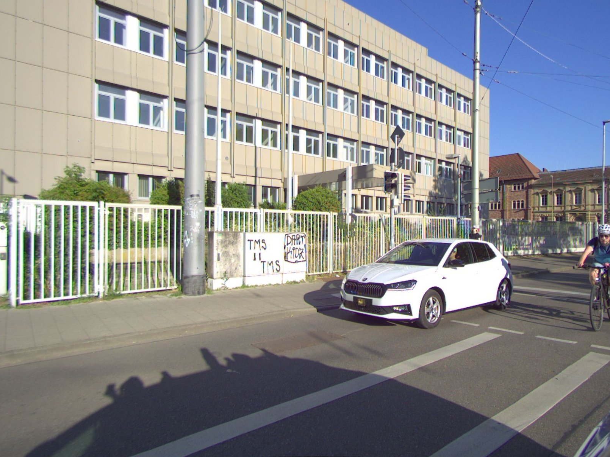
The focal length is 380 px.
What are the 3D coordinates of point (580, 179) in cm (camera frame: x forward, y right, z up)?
(6553, 4895, 833)

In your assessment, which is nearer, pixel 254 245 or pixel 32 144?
pixel 254 245

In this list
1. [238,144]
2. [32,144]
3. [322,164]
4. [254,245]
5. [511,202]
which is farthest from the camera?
[511,202]

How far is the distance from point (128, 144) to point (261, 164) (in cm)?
992

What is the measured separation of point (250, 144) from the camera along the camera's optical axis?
29888mm

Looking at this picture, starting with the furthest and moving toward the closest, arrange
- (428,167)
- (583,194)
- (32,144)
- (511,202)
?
(511,202) > (583,194) > (428,167) > (32,144)

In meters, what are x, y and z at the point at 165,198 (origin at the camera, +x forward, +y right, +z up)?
(13.26, -4.81, 1.00)

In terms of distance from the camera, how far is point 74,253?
9.15 m

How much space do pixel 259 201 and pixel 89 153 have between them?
39.3 feet

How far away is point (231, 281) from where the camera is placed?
30.8ft

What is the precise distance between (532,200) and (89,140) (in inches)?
2962

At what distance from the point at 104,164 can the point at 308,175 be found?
45.0 feet

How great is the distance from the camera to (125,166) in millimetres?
24147

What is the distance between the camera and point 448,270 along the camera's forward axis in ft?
20.9

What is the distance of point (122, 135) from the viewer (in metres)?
24.1

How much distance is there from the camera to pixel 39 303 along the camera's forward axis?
742cm

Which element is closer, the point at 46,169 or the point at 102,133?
the point at 46,169

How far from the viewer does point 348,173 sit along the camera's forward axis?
998 inches

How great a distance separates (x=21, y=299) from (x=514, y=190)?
82.9 meters

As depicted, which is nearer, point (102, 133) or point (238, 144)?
point (102, 133)

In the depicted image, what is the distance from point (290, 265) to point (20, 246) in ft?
19.3

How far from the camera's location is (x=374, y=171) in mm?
24118

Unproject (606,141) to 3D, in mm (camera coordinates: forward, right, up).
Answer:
(24743, 20274, 5626)
